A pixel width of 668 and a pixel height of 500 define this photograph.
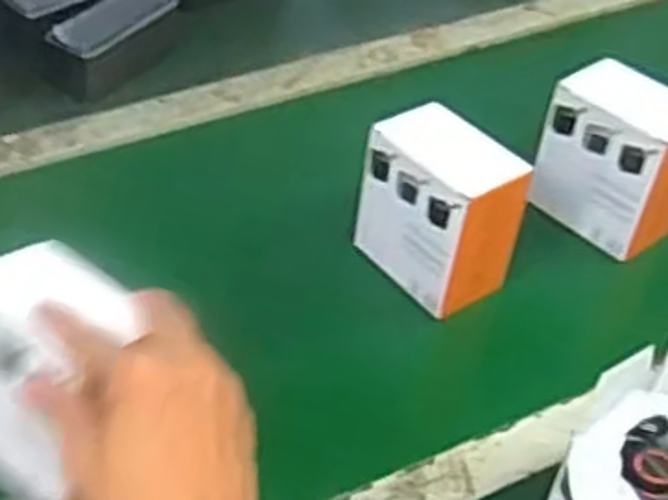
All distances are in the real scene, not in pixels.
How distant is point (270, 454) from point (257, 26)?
46.2cm

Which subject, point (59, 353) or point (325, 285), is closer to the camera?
point (59, 353)

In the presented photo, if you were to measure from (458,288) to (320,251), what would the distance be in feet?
0.505

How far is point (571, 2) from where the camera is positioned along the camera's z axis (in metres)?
1.111

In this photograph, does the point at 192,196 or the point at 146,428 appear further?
the point at 192,196

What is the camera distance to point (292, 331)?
862 millimetres

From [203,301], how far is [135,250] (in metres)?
0.070

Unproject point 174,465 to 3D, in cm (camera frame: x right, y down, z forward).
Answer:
(-6.7, 9.1, 44.0)

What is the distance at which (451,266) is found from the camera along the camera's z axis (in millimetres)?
733

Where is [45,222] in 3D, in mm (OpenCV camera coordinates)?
(-234, -23, 842)

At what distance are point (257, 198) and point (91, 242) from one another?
14.4 cm

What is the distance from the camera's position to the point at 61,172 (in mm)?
851

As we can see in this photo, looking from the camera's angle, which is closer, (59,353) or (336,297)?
(59,353)

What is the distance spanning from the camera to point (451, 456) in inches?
26.05

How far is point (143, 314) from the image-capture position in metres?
0.543

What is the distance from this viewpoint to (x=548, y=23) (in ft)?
3.560

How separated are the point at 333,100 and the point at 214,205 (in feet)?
0.486

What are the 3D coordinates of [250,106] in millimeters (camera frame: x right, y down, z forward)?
(-74, -124, 923)

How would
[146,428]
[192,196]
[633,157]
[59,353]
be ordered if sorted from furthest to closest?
1. [192,196]
2. [633,157]
3. [59,353]
4. [146,428]

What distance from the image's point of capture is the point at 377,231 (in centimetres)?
77.1

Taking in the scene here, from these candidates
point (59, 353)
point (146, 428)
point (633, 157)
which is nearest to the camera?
point (146, 428)

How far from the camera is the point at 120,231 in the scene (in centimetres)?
85.7

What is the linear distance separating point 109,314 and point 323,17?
0.720 metres
